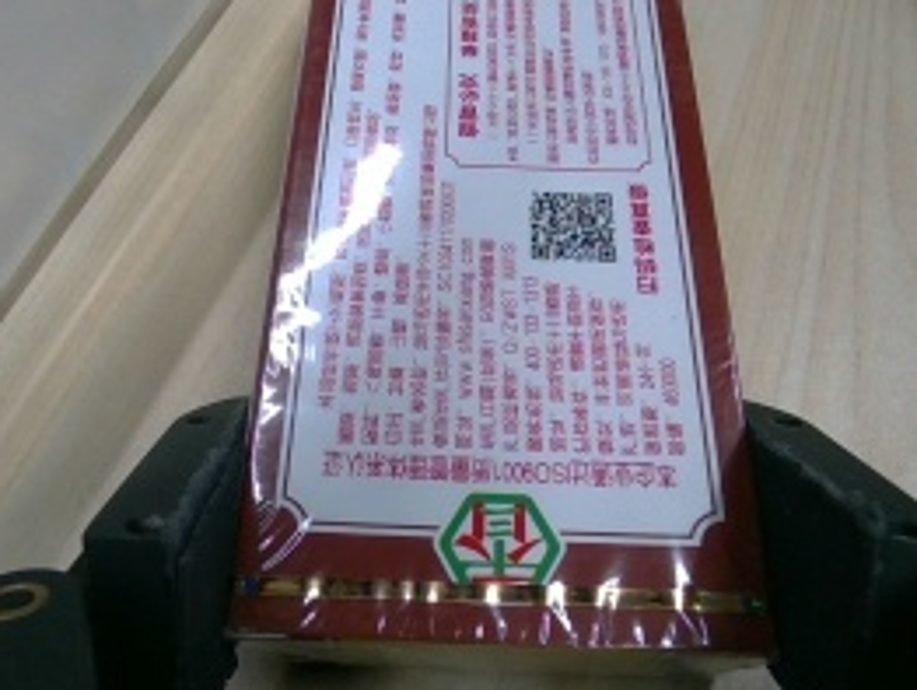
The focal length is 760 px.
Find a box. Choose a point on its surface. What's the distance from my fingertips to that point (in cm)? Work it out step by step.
Where the fingertips would meet: pixel (481, 453), depth ≈ 11.4 cm
Box: pixel (502, 488), depth ≈ 7.7 cm
Forward = object depth - fingertip depth = 7.7 - 11.4 = -3.7 cm
Right of the fingertips ≈ -0.1 cm
Down from the fingertips ≈ 0.1 cm
Distance = √(forward² + right² + down²) = √((-3.7)² + (-0.1)² + 0.1²) = 3.7 cm
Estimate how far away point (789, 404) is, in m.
0.119
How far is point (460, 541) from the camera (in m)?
0.075
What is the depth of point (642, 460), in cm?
7.9
